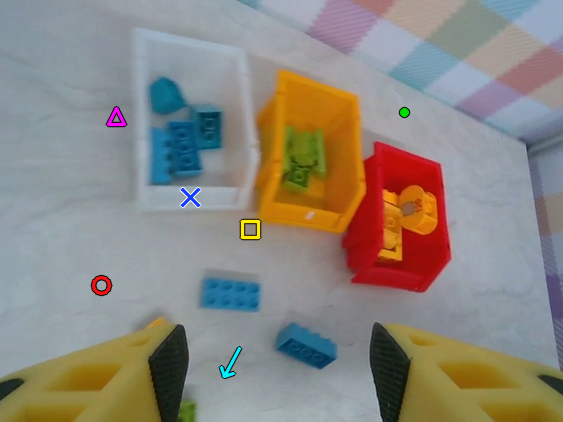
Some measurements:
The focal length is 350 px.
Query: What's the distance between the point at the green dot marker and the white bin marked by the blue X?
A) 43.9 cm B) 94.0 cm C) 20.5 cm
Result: A
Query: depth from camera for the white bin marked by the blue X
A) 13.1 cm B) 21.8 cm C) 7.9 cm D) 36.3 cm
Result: D
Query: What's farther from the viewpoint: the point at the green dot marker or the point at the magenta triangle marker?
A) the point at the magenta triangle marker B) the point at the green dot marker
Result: B
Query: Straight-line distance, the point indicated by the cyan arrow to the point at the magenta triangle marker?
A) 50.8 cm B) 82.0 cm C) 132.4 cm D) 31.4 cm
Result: D
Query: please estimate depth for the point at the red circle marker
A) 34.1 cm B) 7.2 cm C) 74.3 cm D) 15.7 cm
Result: A
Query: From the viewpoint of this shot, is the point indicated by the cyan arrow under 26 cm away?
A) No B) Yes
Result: A
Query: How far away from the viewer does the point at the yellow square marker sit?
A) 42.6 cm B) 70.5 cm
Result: A
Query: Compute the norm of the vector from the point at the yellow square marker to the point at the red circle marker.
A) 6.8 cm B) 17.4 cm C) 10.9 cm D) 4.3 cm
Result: B
